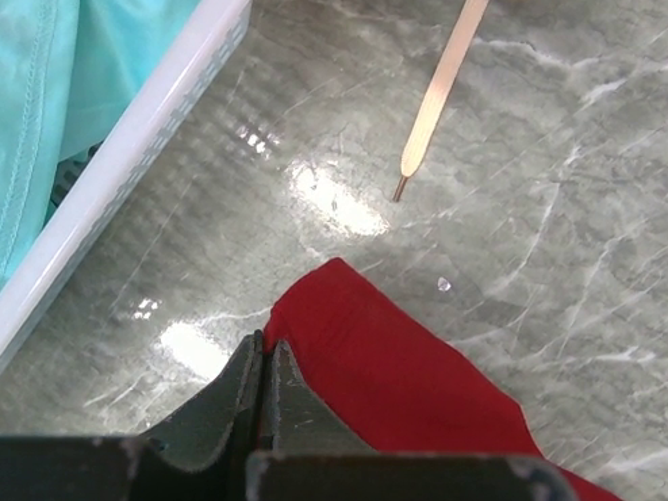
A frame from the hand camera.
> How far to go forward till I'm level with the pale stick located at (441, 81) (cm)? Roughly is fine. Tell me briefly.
It's 17 cm.
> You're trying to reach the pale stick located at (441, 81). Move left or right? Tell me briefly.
The pale stick located at (441, 81)? right.
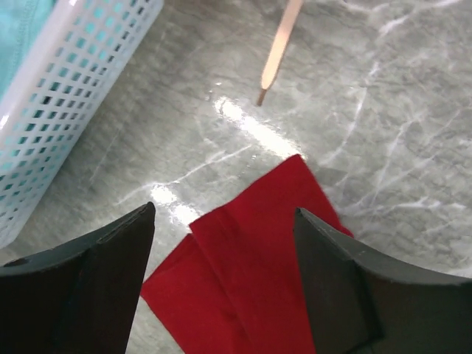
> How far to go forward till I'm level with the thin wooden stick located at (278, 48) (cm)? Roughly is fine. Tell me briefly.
It's 14 cm.
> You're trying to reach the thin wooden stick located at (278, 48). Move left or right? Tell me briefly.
The thin wooden stick located at (278, 48)? right.
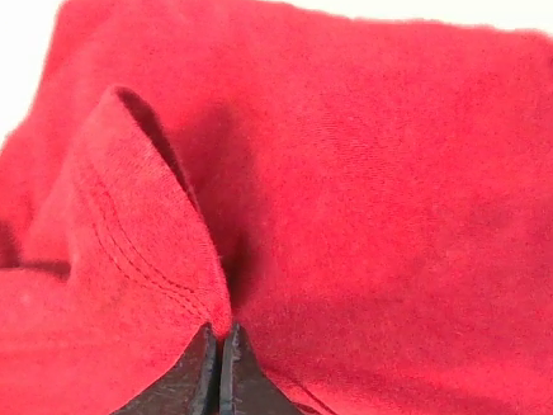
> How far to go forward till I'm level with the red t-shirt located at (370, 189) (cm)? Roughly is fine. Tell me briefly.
It's 5 cm.
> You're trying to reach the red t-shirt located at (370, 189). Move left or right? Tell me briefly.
The red t-shirt located at (370, 189)? right.
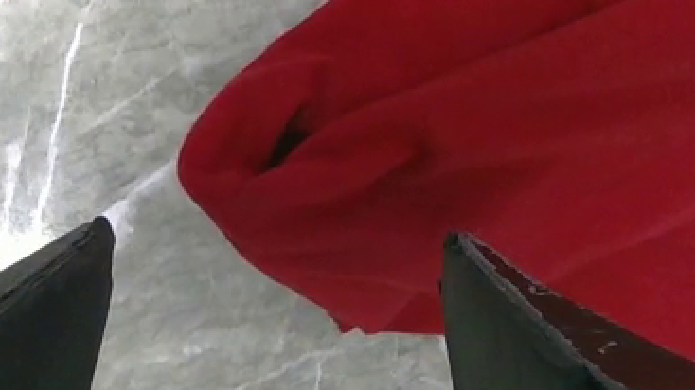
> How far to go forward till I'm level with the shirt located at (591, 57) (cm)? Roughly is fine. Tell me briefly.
It's 10 cm.
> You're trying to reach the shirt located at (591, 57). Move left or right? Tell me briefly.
The shirt located at (591, 57)? right.
